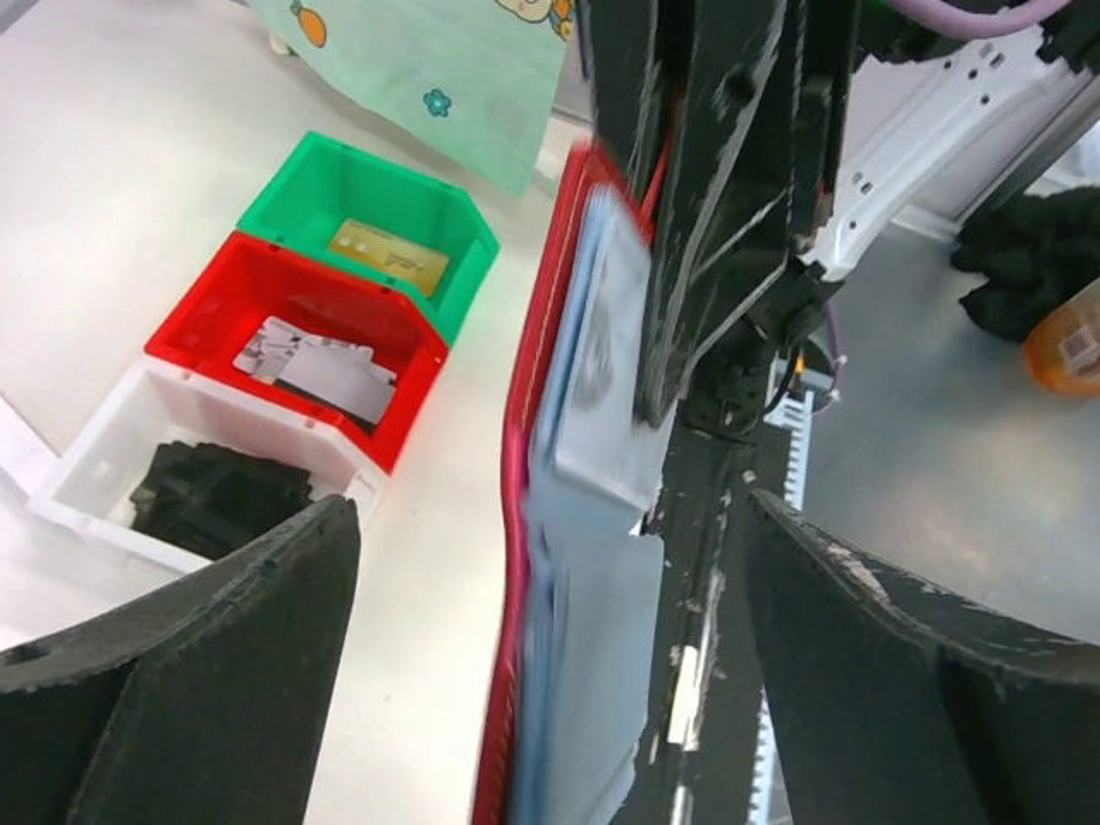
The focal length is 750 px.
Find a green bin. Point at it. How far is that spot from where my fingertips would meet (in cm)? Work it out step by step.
Where the fingertips would meet: at (546, 508), depth ≈ 14.9 cm
Green bin: at (334, 184), depth ≈ 64.5 cm
Forward = object depth − fingertip depth = 64.5 − 14.9 = 49.6 cm
Right of the fingertips ≈ -19.2 cm
Down from the fingertips ≈ -21.9 cm
Straight-line distance = √(forward² + right² + down²) = √(49.6² + (-19.2)² + (-21.9)²) = 57.5 cm
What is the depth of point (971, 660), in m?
0.071
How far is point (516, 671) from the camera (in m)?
0.132
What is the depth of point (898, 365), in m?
0.739
